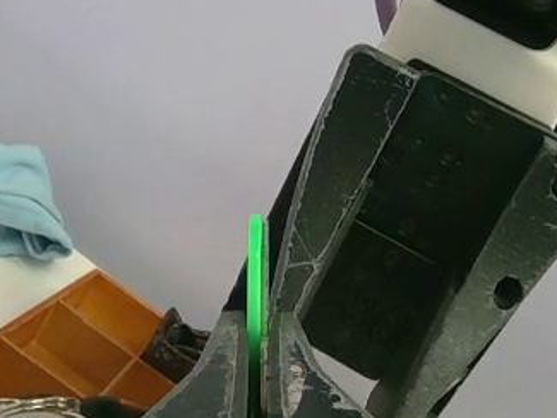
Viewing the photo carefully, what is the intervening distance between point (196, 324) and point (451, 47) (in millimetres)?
639

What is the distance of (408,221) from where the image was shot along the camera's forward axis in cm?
20.6

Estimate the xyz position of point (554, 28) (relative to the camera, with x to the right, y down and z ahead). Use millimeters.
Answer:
(76, -50, 187)

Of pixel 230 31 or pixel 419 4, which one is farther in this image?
pixel 230 31

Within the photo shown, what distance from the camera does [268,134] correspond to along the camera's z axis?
74.4 centimetres

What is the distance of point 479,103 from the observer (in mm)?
191

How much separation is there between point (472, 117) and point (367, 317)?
72mm

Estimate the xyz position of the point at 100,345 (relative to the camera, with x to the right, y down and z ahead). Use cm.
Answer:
(-14.7, 11.3, 54.6)

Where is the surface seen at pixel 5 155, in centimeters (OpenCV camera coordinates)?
(-28.0, -5.5, 68.5)

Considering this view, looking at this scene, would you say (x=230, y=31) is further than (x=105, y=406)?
Yes

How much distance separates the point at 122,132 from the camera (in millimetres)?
784

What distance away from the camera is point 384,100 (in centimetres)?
18.6

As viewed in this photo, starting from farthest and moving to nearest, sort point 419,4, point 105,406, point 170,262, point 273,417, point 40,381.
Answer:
point 170,262, point 40,381, point 105,406, point 419,4, point 273,417

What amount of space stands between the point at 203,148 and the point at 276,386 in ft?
2.220

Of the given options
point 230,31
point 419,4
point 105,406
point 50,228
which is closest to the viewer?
point 419,4

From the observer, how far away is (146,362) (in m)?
0.549

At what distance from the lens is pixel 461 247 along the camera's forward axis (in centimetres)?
20.0

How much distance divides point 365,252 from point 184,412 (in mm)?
130

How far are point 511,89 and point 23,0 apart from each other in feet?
2.380

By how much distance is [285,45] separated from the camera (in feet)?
2.384

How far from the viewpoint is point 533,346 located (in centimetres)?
71.3

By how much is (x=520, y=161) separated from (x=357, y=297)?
0.065 m

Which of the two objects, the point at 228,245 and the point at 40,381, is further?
the point at 228,245
